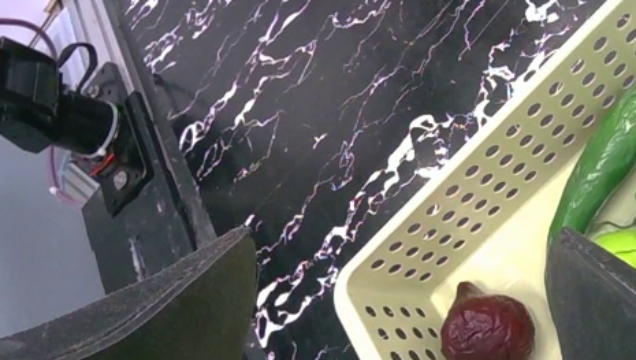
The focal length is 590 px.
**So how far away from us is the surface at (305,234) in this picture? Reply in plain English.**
From the viewpoint of this photo, the surface at (305,234) is 18.4 in away.

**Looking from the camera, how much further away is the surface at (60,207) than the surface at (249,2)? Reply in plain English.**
From the viewpoint, the surface at (60,207) is farther than the surface at (249,2) by approximately 5.8 in.

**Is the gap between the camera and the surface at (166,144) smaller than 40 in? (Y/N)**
Y.

